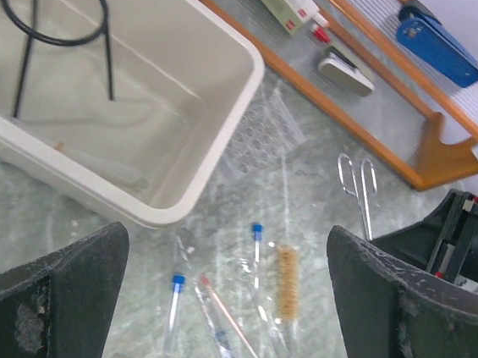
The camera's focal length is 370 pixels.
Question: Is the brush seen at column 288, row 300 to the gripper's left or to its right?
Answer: The brush seen at column 288, row 300? right.

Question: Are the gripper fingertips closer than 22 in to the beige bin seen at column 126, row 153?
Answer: Yes

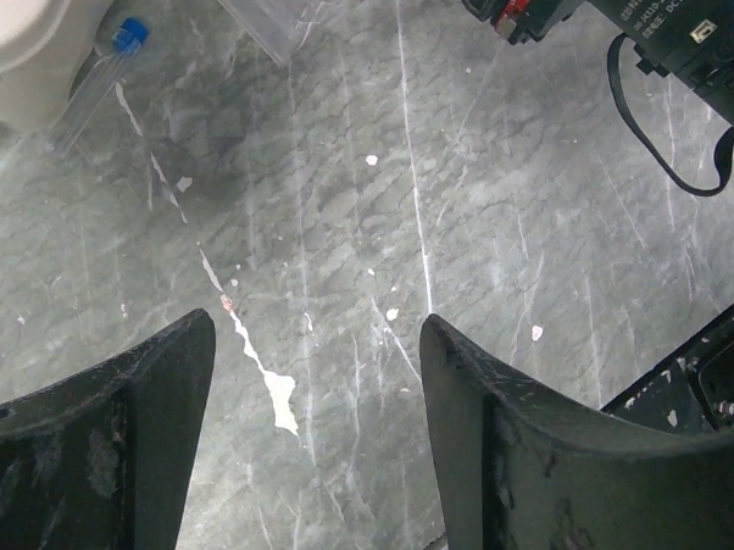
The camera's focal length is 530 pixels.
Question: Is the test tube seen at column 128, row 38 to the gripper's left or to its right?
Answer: The test tube seen at column 128, row 38? left.

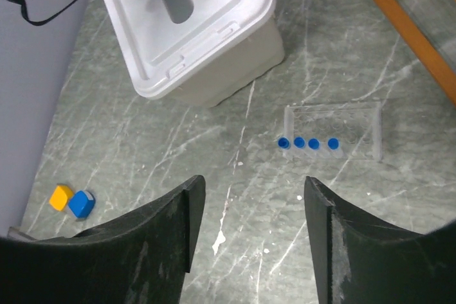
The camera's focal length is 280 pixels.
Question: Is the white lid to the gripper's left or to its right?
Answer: The white lid? left.

